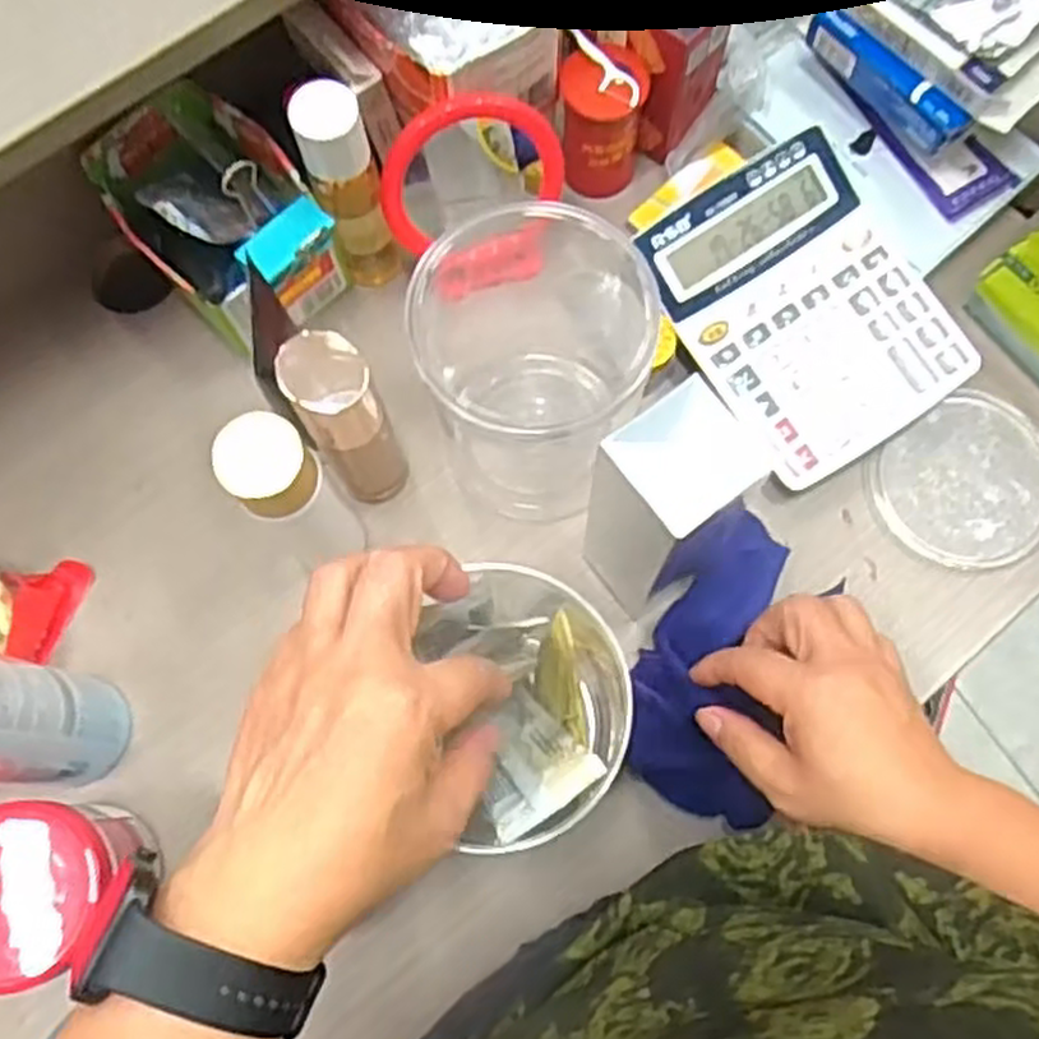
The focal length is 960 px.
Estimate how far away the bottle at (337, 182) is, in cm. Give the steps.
Edges: (312, 79), (381, 286)
Actual size ~ 11.9 cm
Size in pixels = sqrt((381 - 312)**2 + (286 - 79)**2) = 218 px
Distance from the camera = focal length * actual size / size in pixels = 960 * 11.9 / 218 = 52.4 cm
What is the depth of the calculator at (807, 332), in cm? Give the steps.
Edges: (713, 185), (893, 436)
Actual size ~ 17.9 cm
Size in pixels = sqrt((893 - 713)**2 + (436 - 185)**2) = 309 px
Distance from the camera = focal length * actual size / size in pixels = 960 * 17.9 / 309 = 55.6 cm
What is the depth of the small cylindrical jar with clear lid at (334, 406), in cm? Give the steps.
Edges: (296, 333), (397, 494)
Actual size ~ 9.6 cm
Size in pixels = sqrt((397 - 296)**2 + (494 - 333)**2) = 190 px
Distance from the camera = focal length * actual size / size in pixels = 960 * 9.6 / 190 = 48.5 cm
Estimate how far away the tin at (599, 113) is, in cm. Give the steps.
Edges: (605, 45), (605, 198)
Actual size ~ 9.2 cm
Size in pixels = 198 - 45 = 153 px
Distance from the camera = focal length * actual size / size in pixels = 960 * 9.2 / 153 = 57.7 cm
